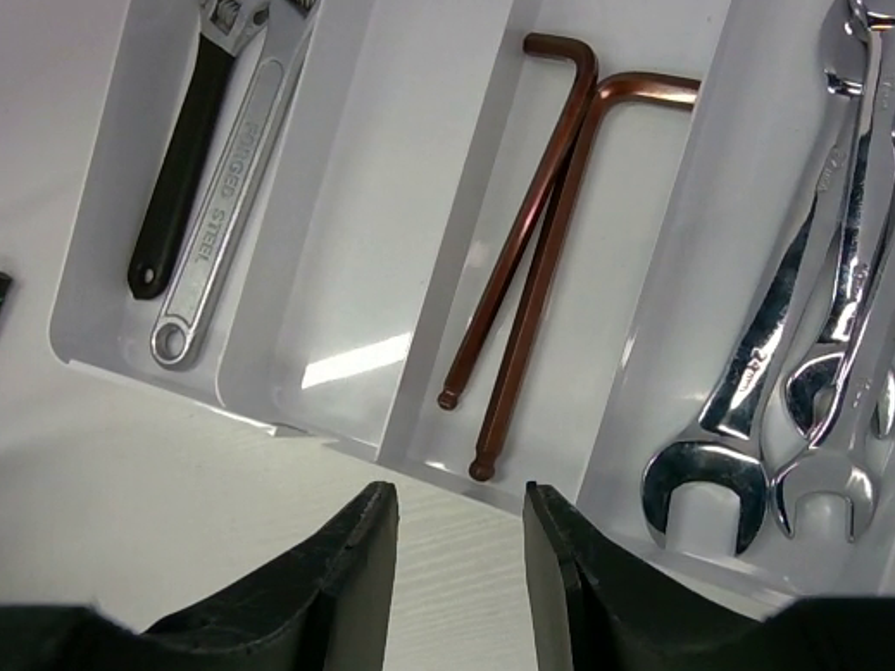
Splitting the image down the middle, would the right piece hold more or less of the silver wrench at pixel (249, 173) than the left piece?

Less.

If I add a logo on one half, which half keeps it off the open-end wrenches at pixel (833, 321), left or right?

Left.

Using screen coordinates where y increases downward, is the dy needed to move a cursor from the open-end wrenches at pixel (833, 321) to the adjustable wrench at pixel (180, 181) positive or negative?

Negative.

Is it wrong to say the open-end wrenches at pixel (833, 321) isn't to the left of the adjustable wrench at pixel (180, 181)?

No.

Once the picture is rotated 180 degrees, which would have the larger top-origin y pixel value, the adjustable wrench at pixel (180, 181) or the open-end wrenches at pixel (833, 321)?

The adjustable wrench.

